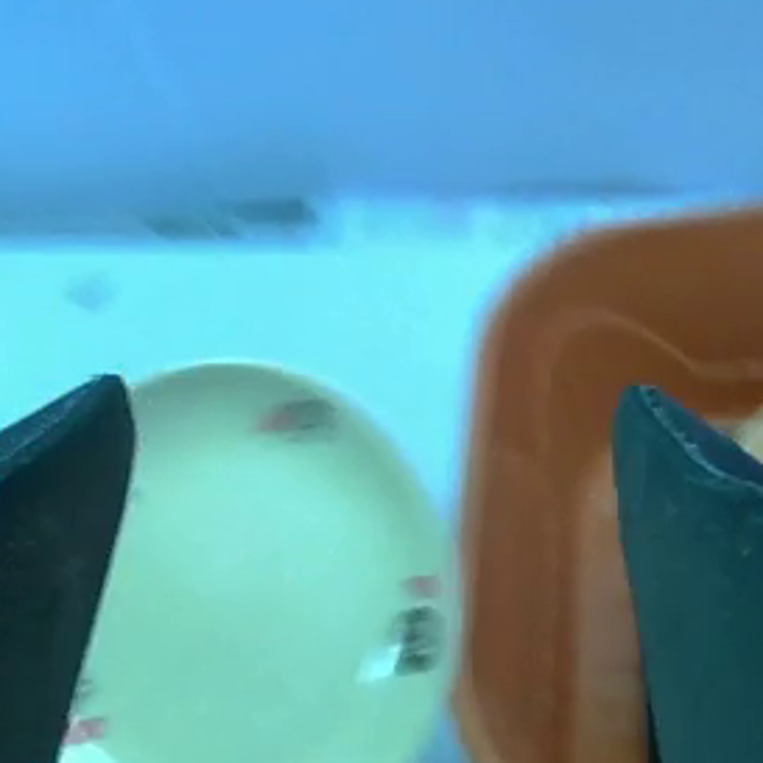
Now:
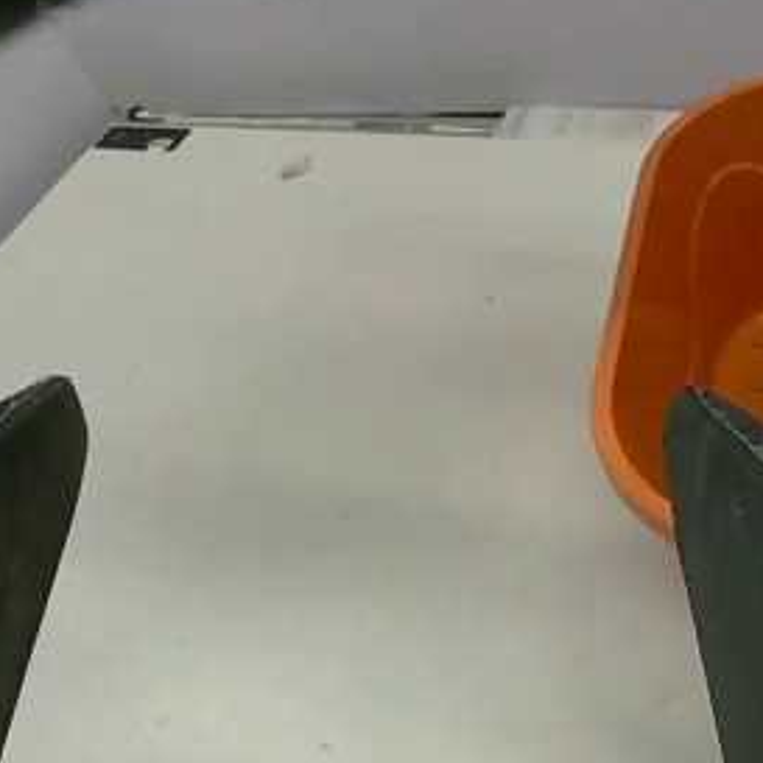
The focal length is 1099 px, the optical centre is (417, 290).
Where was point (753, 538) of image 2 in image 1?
on the gripper
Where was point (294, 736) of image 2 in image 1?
out of view
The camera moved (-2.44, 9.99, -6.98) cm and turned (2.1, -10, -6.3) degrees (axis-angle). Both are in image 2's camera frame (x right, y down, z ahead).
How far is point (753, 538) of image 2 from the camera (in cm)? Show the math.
Same point in image 1: it moves with the camera, so can't triangulate
Depth ~ 11.3 cm
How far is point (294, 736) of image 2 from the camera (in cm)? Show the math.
Same point in image 1: out of view, so can't triangulate
Depth ~ 55.8 cm
